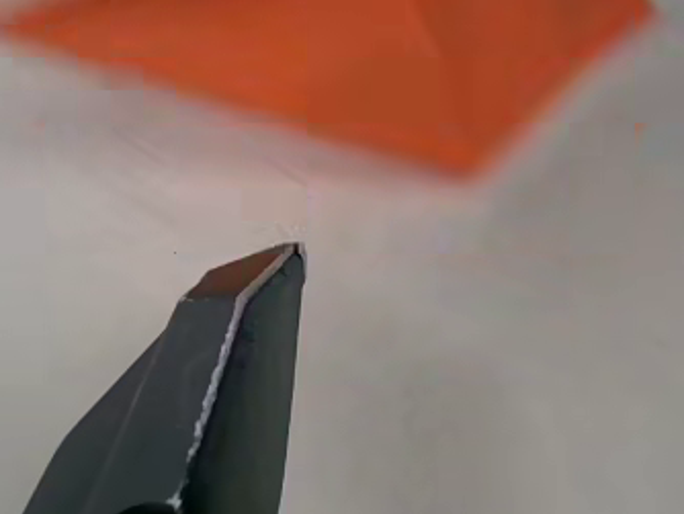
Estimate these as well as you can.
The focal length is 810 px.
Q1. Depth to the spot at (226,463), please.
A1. 6.8 centimeters

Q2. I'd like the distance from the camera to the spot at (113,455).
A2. 6.4 centimeters

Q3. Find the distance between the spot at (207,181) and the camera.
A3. 17.4 centimeters

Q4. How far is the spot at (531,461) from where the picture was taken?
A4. 13.8 centimeters

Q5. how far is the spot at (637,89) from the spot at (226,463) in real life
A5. 17.3 centimeters

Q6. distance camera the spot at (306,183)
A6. 17.6 centimeters

